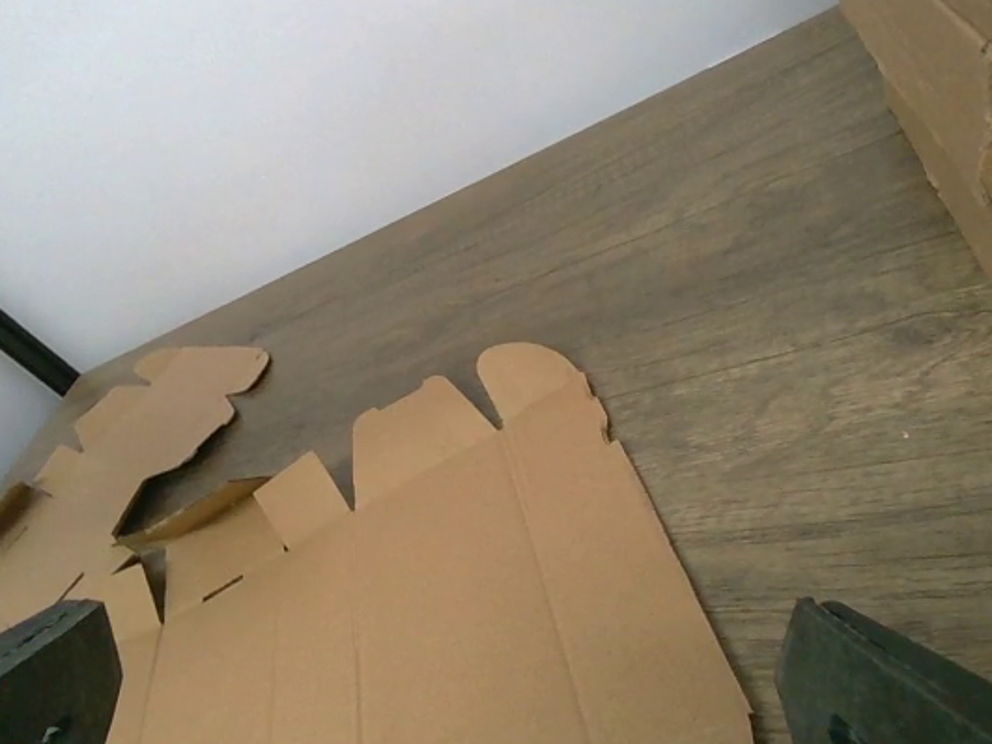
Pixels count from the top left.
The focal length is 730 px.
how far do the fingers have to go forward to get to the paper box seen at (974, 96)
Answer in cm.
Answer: 14.8 cm.
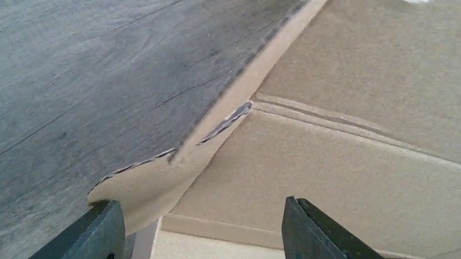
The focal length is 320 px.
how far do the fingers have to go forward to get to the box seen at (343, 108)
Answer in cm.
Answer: 1.8 cm.
